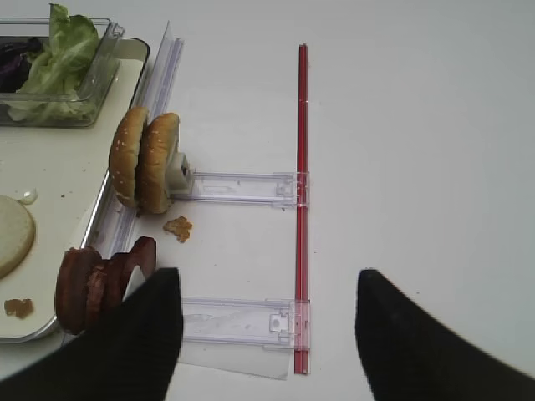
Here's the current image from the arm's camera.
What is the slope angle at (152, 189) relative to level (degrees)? 78 deg
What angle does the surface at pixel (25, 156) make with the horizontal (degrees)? 1 deg
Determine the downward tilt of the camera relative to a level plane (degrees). 57 deg
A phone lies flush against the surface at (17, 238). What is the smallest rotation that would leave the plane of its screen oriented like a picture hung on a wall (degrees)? 83 deg
